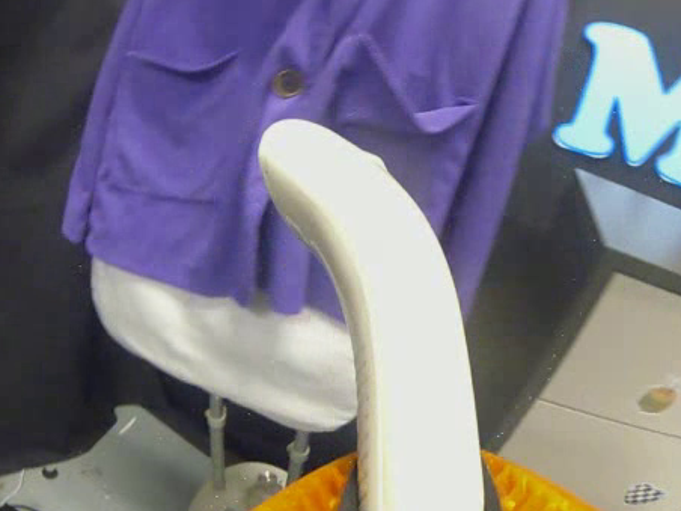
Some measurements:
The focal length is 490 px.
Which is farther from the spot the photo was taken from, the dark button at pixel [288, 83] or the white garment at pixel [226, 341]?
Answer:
the white garment
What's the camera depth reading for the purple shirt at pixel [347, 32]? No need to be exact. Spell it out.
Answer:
twelve inches
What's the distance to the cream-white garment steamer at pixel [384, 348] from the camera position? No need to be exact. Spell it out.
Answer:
five inches
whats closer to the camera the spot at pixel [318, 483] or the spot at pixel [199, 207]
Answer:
the spot at pixel [318, 483]
